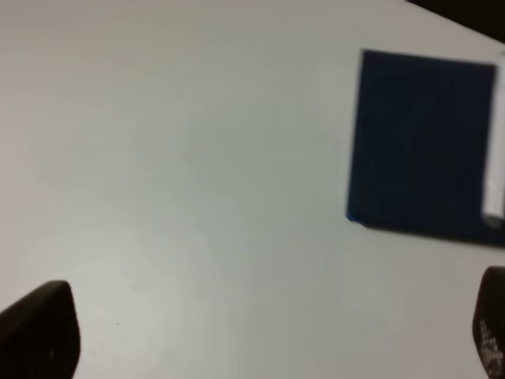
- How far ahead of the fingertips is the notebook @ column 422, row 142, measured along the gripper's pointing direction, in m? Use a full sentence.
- Only counting the approach direction, the notebook @ column 422, row 142 is forward of the fingertip plane by 0.279m.
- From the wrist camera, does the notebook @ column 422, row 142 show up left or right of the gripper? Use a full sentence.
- To reach the notebook @ column 422, row 142, the hand has to go right.
